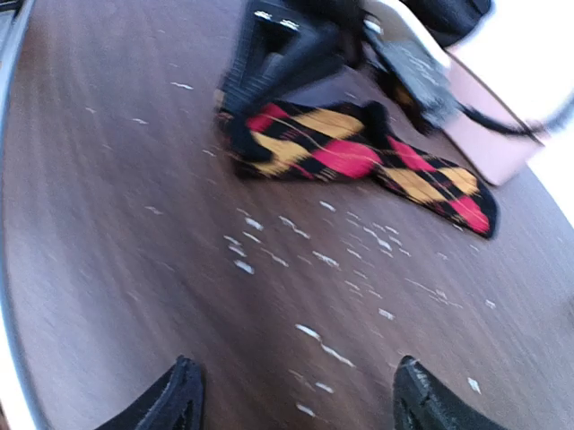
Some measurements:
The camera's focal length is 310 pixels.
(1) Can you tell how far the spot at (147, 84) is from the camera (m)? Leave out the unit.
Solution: 0.180
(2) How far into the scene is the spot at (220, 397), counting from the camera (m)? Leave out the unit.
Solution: 0.094
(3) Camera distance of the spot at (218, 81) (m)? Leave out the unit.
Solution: 0.210
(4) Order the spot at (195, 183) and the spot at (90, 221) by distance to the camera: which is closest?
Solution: spot at (90, 221)
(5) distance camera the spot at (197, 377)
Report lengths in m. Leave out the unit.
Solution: 0.078
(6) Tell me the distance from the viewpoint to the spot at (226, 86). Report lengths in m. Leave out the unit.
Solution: 0.173
